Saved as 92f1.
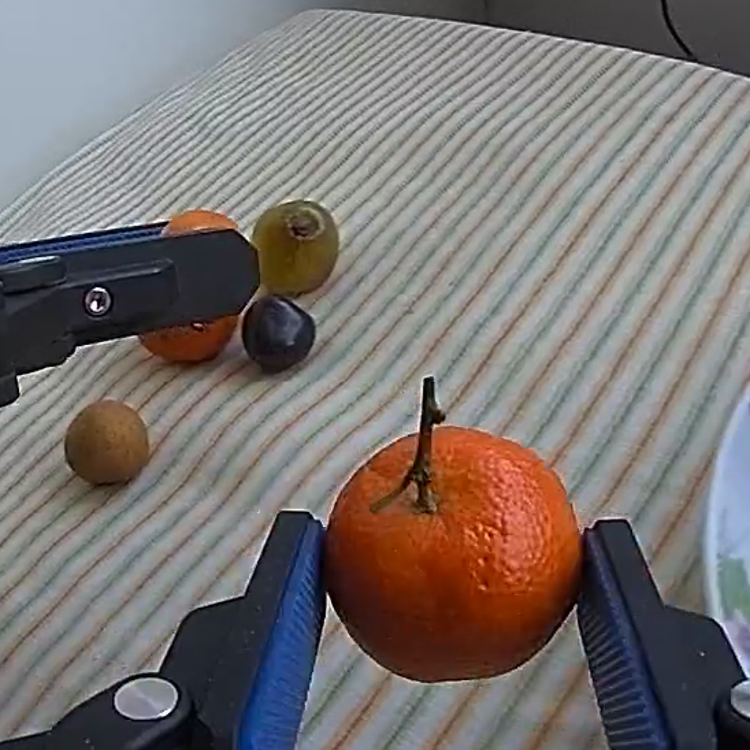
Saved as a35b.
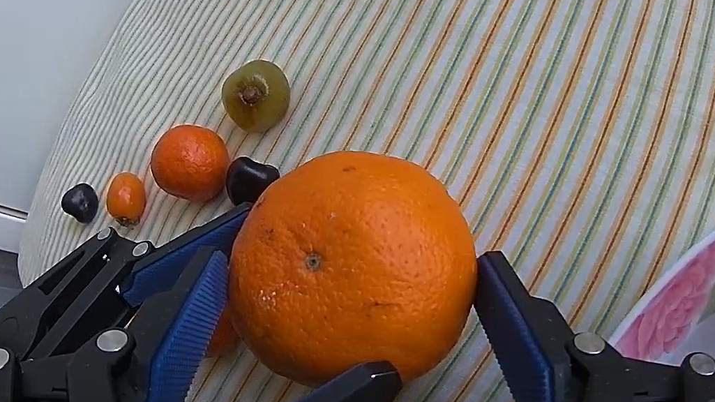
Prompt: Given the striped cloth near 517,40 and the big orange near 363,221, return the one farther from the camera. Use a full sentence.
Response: Comparing the striped cloth near 517,40 with the big orange near 363,221, the object at greater depth is the striped cloth.

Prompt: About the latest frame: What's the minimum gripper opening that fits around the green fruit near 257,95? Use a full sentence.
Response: The span of the green fruit near 257,95 from edge to edge is 3.3 centimeters.

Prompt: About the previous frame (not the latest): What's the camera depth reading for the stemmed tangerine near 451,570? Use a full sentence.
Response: The camera depth at the stemmed tangerine near 451,570 is 10.2 centimeters.

